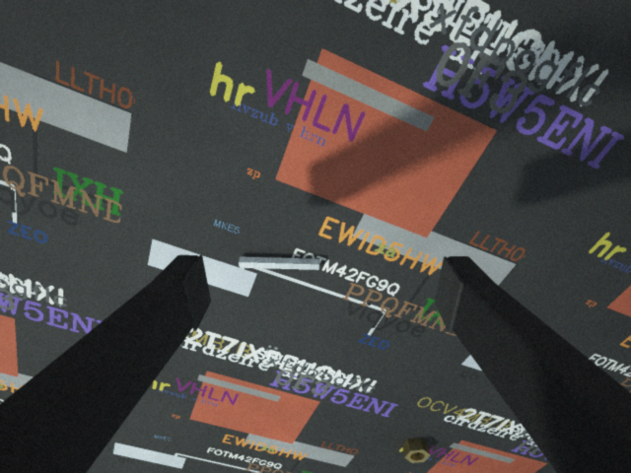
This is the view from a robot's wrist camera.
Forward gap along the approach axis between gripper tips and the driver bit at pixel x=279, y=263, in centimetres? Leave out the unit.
5.2
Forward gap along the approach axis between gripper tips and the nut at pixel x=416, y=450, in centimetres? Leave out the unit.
5.3
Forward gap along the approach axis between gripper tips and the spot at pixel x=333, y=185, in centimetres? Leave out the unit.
5.8
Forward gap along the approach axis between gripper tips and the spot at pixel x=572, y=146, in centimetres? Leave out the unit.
5.8
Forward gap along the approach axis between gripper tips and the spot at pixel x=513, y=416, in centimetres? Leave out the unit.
6.3
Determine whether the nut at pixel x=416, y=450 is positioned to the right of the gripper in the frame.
Yes
